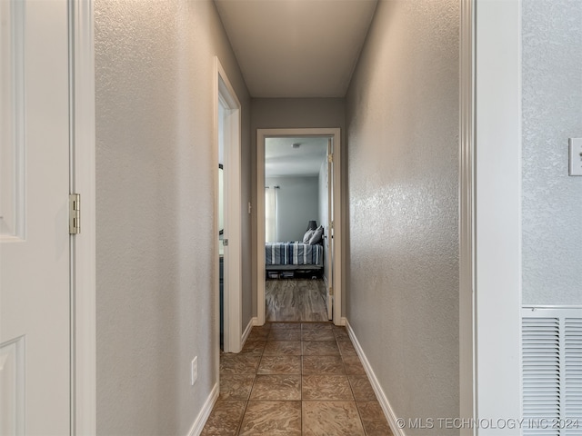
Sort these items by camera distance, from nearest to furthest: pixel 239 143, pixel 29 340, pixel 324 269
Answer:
pixel 29 340, pixel 239 143, pixel 324 269

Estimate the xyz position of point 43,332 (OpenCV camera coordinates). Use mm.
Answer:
(-536, 249, 699)

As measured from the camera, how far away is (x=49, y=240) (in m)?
0.72

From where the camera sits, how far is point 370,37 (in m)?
2.22

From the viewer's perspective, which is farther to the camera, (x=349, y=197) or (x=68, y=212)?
(x=349, y=197)

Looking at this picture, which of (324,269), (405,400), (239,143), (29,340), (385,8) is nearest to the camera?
(29,340)

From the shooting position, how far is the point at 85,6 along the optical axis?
0.81 m

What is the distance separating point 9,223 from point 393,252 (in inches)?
60.1

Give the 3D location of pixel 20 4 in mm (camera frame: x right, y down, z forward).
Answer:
(-544, -429, 649)

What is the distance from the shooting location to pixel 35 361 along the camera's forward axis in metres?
0.68

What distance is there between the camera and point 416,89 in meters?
1.36

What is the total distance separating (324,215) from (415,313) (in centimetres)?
542

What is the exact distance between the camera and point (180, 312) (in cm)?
145

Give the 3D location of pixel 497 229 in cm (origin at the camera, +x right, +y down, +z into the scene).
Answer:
(56, 3, 88)

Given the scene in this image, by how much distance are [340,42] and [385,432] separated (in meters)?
2.55

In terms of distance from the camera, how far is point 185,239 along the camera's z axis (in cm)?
151

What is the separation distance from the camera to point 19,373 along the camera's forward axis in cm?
65

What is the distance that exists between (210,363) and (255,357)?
0.76m

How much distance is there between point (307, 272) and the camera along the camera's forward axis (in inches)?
255

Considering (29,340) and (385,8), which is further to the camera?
(385,8)

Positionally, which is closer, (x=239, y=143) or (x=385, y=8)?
(x=385, y=8)

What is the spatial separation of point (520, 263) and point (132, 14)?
139cm

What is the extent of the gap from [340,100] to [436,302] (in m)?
2.77
